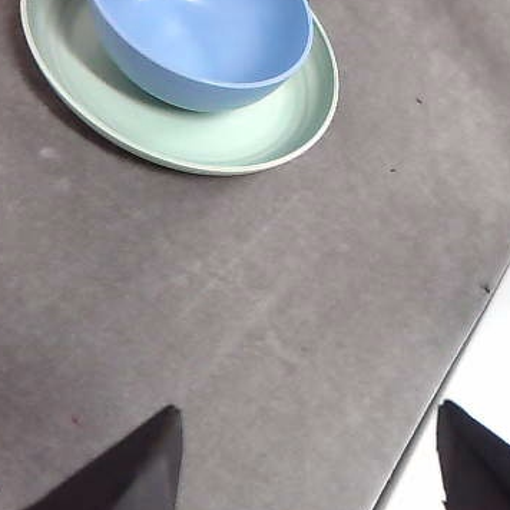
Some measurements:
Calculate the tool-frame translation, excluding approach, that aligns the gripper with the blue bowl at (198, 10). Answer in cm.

Left by 7.8 centimeters / up by 7.8 centimeters.

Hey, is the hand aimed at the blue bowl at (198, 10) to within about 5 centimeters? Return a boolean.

False

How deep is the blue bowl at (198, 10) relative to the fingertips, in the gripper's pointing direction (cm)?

37.1 centimeters.

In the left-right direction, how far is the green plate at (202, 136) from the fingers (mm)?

Left by 69 millimeters.

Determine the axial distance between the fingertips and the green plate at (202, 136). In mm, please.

306 millimeters.

